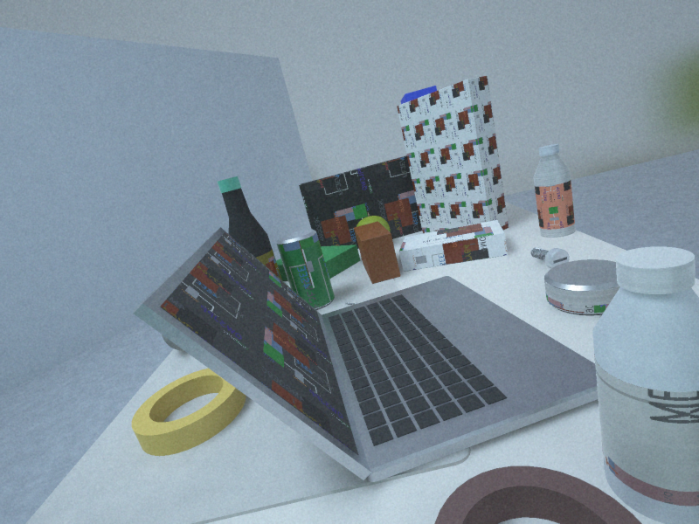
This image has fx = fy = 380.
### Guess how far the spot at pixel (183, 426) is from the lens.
352 mm

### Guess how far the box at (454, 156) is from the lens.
761 mm

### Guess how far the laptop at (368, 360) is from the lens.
402 mm

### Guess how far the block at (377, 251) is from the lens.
645 mm

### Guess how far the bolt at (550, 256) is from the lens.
523 mm

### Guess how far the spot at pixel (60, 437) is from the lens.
1938 mm

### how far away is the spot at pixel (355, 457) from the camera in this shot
264 mm

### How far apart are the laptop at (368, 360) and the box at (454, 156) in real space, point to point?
515 mm

